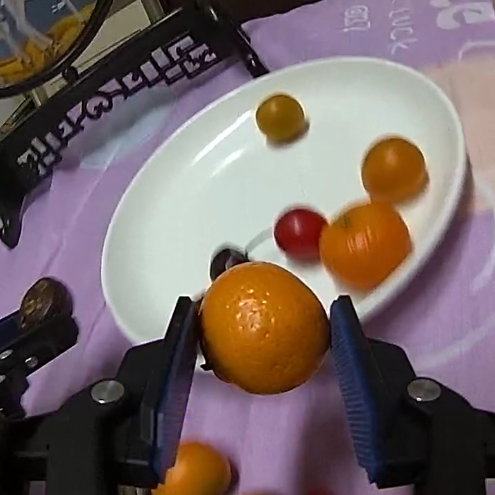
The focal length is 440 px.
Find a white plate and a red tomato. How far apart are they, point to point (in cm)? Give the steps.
White plate: at (216, 186), depth ≈ 34.4 cm
Red tomato: at (299, 230), depth ≈ 23.4 cm
Gap across the image ≈ 6.4 cm
Depth gap = 34.4 - 23.4 = 11.0 cm
Straight-line distance = √(gap across the image² + depth gap²) = √(6.4² + 11.0²) = 12.7 cm
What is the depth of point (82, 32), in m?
0.424
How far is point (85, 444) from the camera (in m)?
0.058
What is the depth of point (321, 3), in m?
0.515
